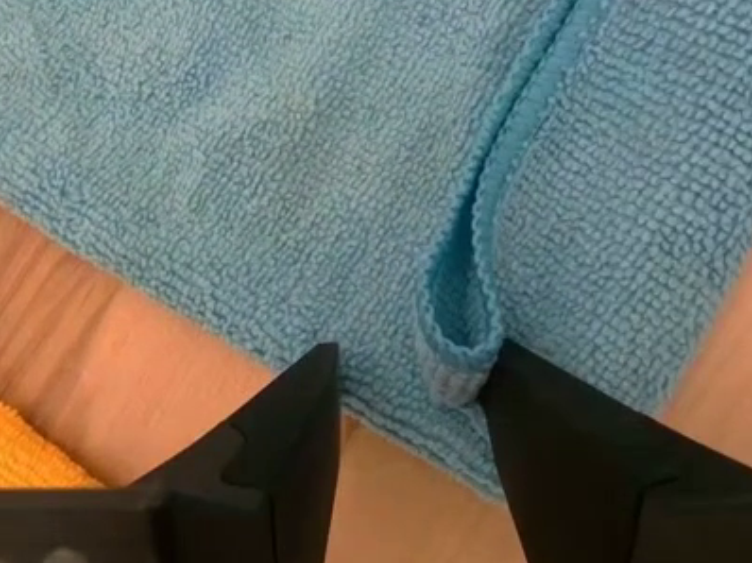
need the TCP aimed at the blue towel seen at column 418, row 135, camera frame up or down?
A. up
B. down
Answer:
A.
Teleop check — nudging the hand 0.4 inches forward, would it still be short of the blue towel?
A. No
B. Yes
Answer:
B.
Could you work out how far sideways the hand must move to line up with the blue towel?
Answer:
Right 0.1 inches
